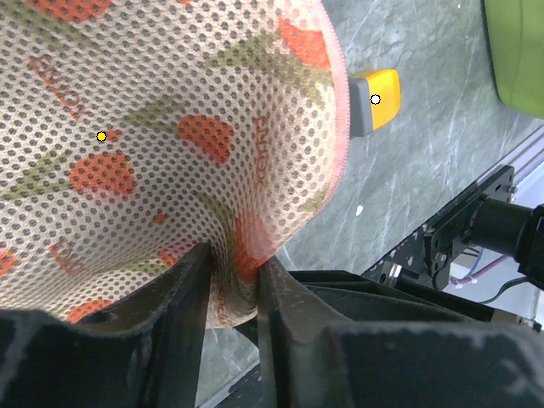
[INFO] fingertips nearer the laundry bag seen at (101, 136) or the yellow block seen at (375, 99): the laundry bag
